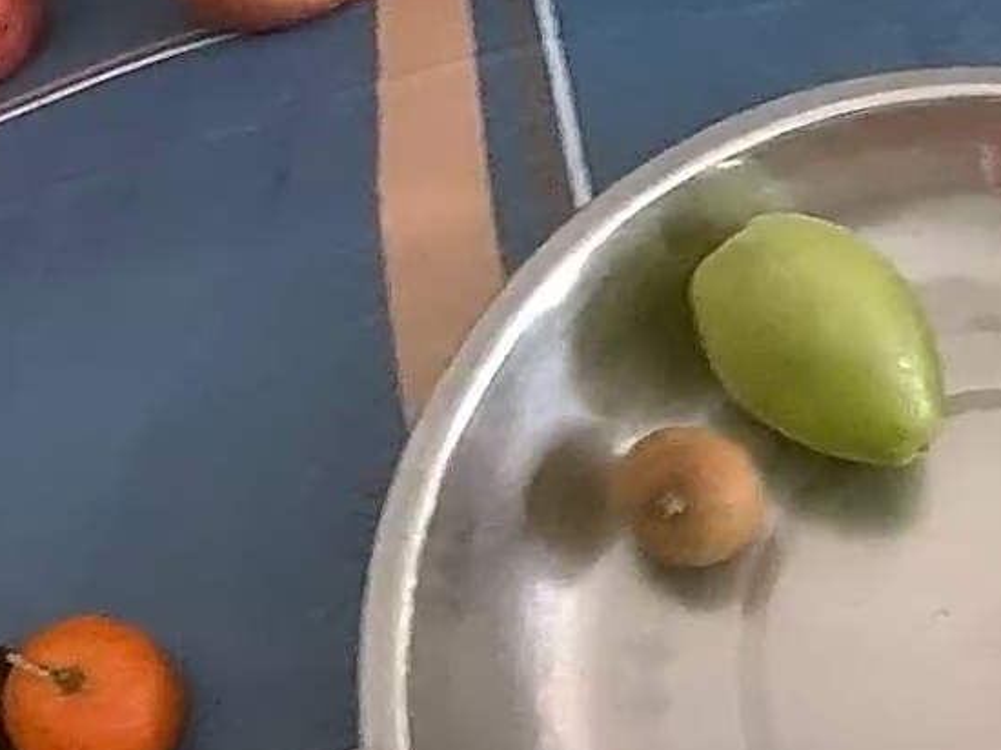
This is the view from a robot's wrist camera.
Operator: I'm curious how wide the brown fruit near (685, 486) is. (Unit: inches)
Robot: 0.9in
